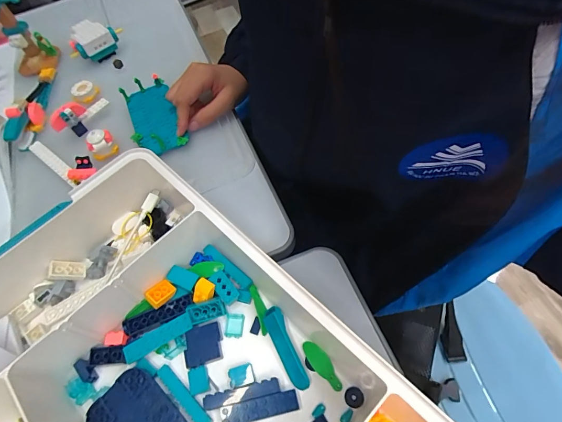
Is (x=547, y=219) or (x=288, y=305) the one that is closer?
(x=547, y=219)

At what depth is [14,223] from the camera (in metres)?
0.402

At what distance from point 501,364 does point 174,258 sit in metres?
0.515

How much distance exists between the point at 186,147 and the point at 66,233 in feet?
0.552

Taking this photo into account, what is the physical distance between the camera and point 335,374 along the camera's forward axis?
0.959 ft

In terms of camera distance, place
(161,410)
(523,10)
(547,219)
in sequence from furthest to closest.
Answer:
(161,410), (547,219), (523,10)

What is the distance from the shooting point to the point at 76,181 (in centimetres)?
40.9

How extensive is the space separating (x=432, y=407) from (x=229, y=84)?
0.394 m

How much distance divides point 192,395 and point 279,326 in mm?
93

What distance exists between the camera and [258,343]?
1.025 ft

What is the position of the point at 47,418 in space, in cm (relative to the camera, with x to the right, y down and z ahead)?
(-19.6, 17.4, 28.2)

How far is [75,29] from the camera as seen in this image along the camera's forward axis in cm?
53.5

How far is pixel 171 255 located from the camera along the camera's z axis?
319mm

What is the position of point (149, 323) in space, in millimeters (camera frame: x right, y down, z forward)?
(-124, 105, 319)

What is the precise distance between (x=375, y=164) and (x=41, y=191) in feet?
1.400

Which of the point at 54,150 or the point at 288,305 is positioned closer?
the point at 288,305

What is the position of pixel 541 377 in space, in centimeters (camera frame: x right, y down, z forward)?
(38.3, 24.5, 51.8)

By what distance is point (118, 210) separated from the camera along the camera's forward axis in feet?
1.206

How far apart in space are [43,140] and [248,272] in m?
0.349

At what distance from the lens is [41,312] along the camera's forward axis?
0.337 metres

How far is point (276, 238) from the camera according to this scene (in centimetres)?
36.4

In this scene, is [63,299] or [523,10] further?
[63,299]

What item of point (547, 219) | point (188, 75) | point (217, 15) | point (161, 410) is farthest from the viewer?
point (217, 15)
